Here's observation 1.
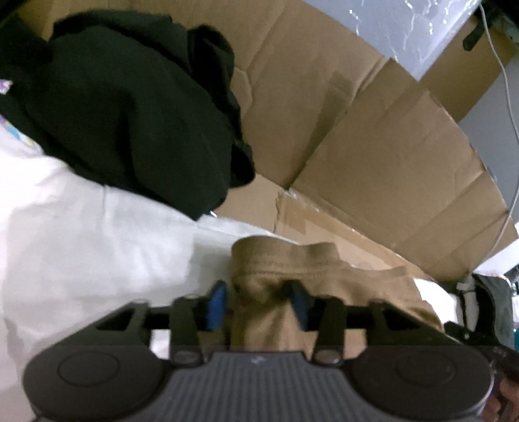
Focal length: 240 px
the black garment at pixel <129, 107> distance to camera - 0.148 meters.
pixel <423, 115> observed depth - 0.201 meters.
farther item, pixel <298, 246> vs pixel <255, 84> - Pixel <255, 84>.
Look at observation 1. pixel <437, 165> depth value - 0.239 meters.
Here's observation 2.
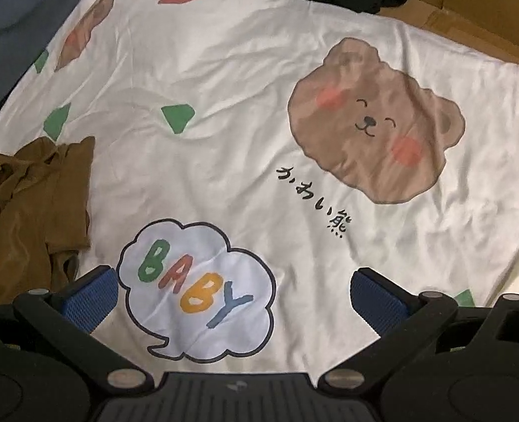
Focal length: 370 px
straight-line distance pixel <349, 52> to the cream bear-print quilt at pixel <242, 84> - 0.149 meters.
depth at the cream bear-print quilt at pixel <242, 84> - 0.463 meters.
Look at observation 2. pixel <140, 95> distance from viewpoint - 0.490 meters.
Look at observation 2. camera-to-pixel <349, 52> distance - 0.448 meters.
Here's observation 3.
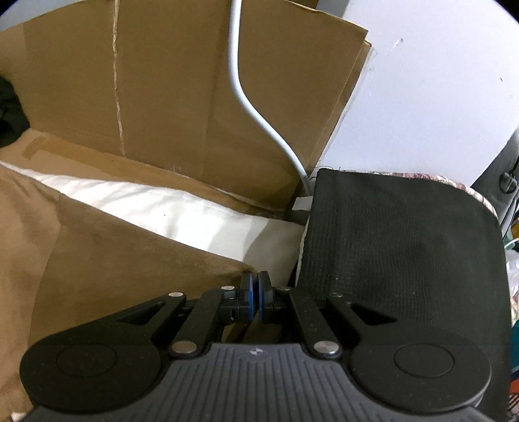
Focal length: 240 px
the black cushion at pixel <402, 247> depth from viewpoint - 0.132 meters.
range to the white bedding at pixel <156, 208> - 0.213 meters.
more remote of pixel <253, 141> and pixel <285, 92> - Pixel <253, 141>.
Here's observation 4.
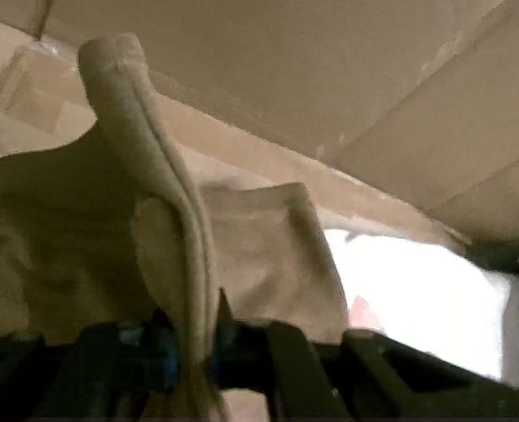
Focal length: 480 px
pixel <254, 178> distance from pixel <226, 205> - 0.056 meters.
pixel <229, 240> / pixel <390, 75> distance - 0.135 meters.
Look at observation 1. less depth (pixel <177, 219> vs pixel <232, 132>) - Pixel <177, 219>.
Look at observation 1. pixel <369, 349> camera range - 0.060 meters.
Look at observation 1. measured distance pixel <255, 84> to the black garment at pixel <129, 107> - 0.153 meters.
